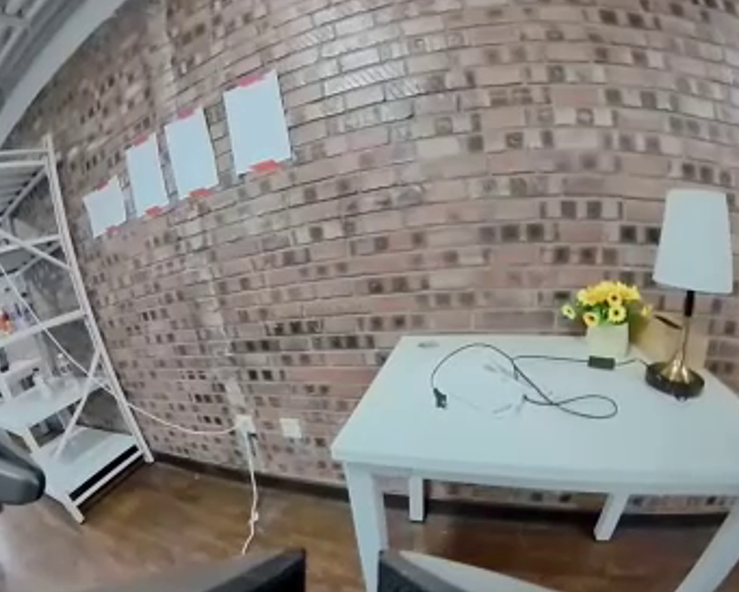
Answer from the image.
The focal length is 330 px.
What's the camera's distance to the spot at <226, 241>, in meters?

Approximately 1.143 m.

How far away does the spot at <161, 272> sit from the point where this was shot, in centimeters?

Approximately 125.9 cm.

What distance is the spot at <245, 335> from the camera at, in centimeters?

Approximately 119.9 cm.

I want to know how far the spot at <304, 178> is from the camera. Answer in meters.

Approximately 1.022 m.

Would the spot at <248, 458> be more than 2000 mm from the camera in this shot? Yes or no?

No.

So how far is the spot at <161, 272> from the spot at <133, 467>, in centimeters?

Approximately 124.3 cm.

